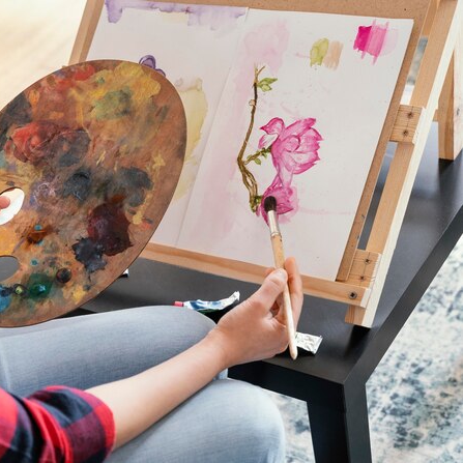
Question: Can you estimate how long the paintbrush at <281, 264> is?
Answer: Roughly 19.5 centimeters.

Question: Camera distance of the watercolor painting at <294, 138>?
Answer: 161.8 centimeters from the camera.

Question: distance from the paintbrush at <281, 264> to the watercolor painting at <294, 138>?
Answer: The distance is about 19.4 centimeters.

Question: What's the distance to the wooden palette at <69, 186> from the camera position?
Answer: About 158.4 centimeters from the camera.

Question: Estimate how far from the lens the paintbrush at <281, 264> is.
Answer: Looks like 150.7 centimeters.

